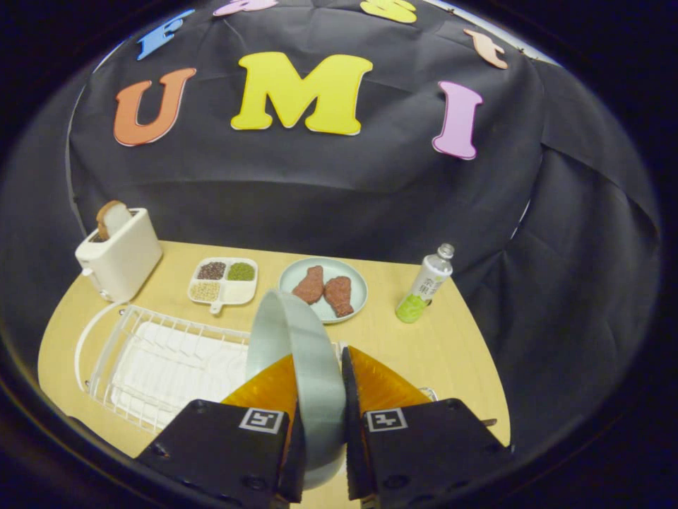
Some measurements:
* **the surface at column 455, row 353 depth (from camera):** 16.4 inches
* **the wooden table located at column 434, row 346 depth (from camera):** 17.0 inches
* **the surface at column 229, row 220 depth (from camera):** 25.8 inches
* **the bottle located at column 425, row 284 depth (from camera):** 16.4 inches
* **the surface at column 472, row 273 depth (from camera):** 34.9 inches
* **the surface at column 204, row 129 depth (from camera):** 17.7 inches
